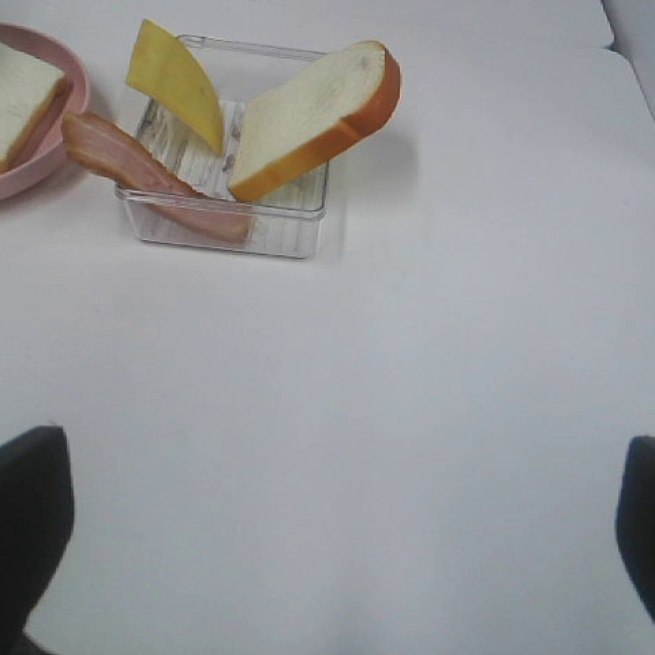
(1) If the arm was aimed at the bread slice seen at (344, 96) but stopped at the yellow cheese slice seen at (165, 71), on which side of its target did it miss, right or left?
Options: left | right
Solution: left
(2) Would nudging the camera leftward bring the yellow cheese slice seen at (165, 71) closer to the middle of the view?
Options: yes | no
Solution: yes
